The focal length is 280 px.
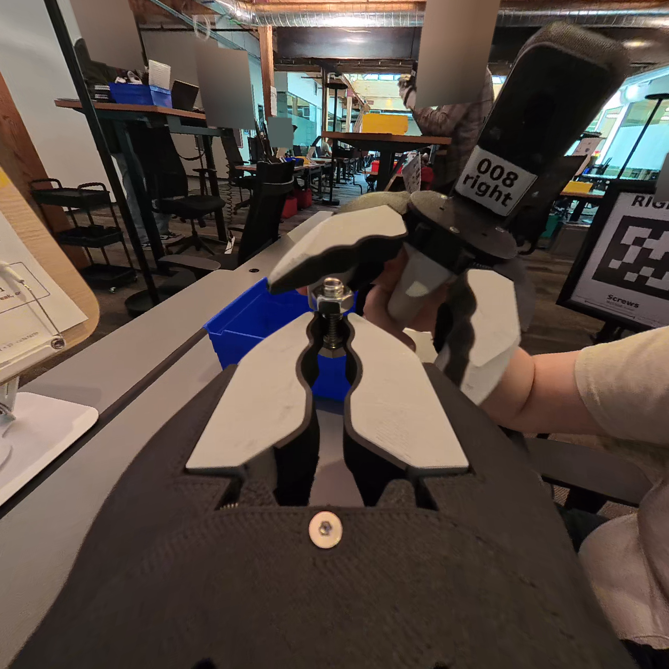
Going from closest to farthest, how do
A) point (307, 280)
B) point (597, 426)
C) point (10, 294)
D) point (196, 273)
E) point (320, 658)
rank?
point (320, 658) < point (307, 280) < point (10, 294) < point (597, 426) < point (196, 273)

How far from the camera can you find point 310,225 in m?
1.536

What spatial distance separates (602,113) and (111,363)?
755.4cm

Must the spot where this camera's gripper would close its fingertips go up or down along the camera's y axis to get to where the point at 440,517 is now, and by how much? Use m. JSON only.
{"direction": "down", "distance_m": 0.043}

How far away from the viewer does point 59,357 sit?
154.1 cm

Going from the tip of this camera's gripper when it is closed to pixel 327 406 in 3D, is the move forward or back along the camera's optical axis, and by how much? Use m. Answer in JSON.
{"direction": "forward", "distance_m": 0.293}

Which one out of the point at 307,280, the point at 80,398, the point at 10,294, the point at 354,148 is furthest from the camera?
the point at 354,148

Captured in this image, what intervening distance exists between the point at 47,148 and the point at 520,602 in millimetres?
5764

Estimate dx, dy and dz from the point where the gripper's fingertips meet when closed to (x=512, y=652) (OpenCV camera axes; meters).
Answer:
(0.024, 0.052, -0.106)

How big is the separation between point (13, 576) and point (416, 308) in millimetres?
419

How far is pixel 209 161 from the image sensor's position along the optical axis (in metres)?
2.815

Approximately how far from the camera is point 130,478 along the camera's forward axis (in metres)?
0.062

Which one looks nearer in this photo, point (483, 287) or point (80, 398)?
point (483, 287)

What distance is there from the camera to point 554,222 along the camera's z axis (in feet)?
13.030

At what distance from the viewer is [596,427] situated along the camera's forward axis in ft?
1.051

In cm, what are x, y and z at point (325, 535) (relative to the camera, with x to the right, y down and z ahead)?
(-0.2, 3.7, 5.2)

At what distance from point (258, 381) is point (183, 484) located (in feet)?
0.109

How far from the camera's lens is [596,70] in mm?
115

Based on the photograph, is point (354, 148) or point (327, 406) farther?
point (354, 148)

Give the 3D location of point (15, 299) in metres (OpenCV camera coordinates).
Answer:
(-0.331, -0.037, 0.291)

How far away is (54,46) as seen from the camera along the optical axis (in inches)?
139.86

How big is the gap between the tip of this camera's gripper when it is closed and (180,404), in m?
0.381

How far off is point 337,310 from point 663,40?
7.655m

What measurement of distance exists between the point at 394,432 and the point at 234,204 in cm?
572.0

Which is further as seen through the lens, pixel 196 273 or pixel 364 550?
pixel 196 273

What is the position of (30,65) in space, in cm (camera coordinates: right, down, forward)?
(-364.3, -322.6, 336.4)

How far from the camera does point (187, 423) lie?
74 millimetres
